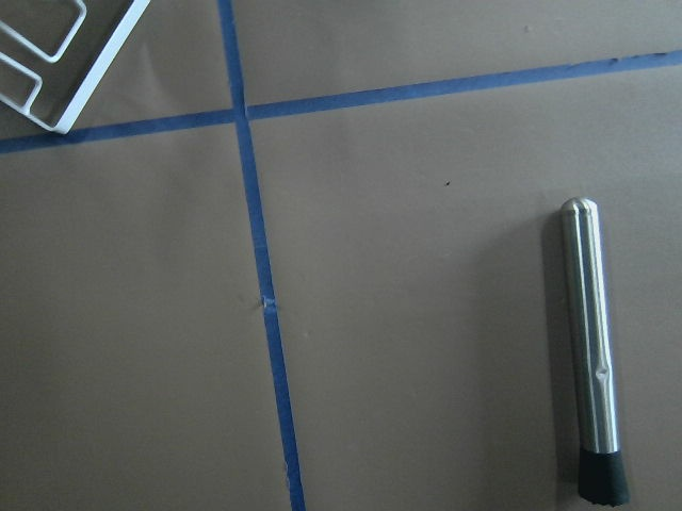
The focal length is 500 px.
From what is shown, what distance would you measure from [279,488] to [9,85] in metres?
0.340

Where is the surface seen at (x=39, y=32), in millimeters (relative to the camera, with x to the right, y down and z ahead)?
(-208, -156, 340)

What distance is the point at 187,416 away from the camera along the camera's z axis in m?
0.352

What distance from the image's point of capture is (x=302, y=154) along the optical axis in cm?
34.7

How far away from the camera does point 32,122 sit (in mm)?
344

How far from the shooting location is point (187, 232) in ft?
1.141

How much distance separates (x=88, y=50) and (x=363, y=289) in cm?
25.2

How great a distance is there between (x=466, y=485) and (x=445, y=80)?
0.289 metres

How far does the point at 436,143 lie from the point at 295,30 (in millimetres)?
125

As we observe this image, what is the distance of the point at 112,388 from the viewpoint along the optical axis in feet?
1.151

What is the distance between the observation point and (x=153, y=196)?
0.347 metres

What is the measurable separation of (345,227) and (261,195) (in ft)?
0.207

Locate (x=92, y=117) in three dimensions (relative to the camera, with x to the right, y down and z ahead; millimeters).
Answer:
(-173, -98, 344)

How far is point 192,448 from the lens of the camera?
0.353 metres

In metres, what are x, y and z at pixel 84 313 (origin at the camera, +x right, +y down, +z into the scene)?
(-0.181, 0.039, 0.349)

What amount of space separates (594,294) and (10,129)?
420 mm

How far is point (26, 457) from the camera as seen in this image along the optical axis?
0.352m

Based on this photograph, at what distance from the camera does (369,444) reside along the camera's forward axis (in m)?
0.353
